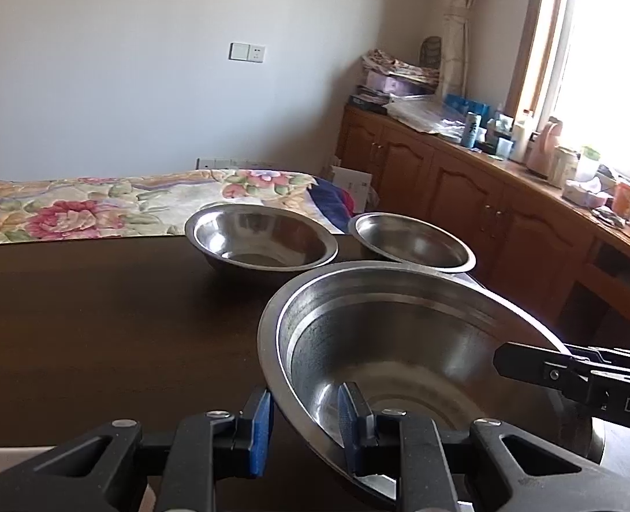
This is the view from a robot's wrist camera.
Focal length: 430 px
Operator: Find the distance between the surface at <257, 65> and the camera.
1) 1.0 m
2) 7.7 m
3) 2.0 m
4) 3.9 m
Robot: 3
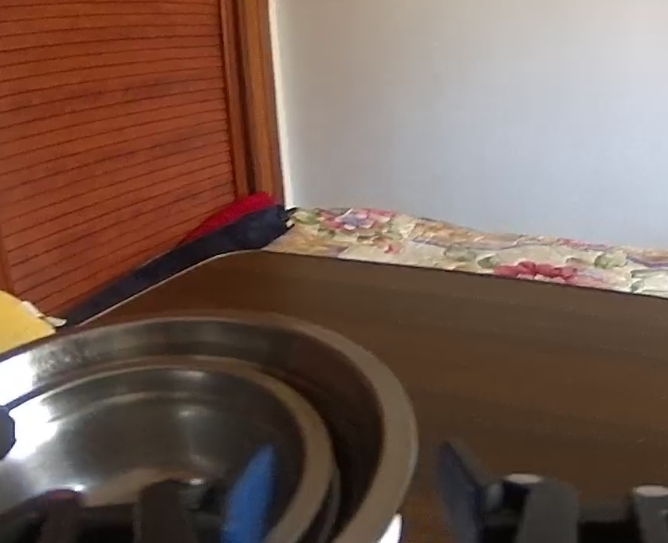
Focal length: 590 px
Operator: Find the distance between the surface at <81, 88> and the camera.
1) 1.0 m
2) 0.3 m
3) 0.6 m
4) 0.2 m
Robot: 1
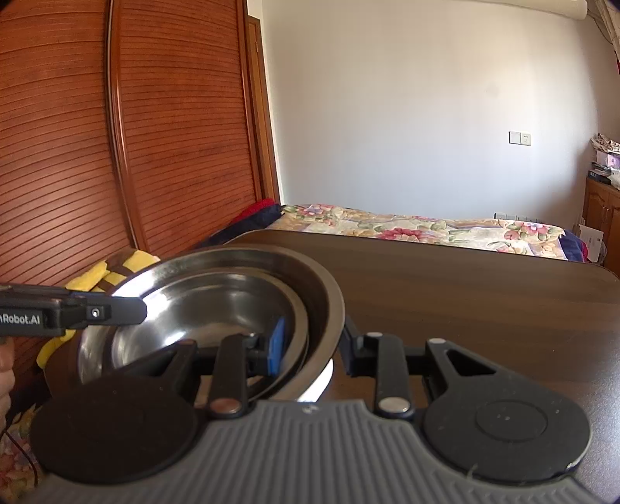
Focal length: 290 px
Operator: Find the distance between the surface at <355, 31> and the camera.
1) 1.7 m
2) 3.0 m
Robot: 1
